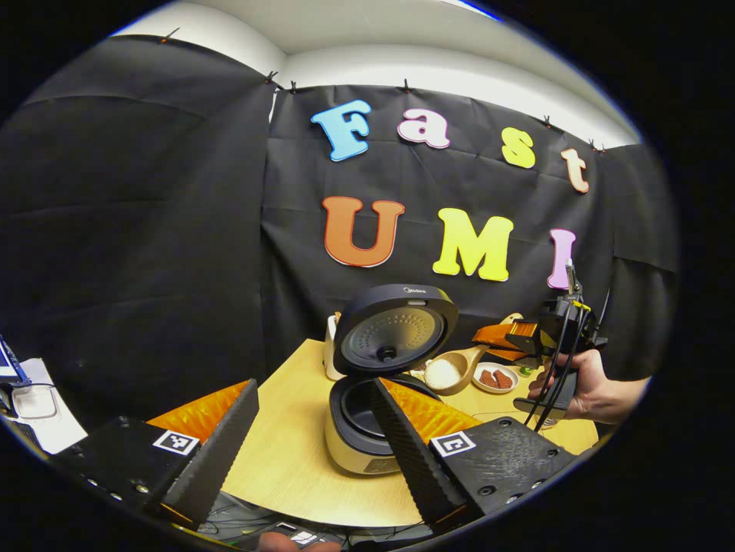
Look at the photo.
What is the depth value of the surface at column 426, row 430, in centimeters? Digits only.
8.4
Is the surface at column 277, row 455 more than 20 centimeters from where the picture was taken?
yes
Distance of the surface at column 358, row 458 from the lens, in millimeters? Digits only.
271
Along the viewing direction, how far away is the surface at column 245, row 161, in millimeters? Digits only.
731
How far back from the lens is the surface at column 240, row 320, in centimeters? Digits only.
82.1
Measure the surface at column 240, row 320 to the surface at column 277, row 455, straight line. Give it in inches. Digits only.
24.8
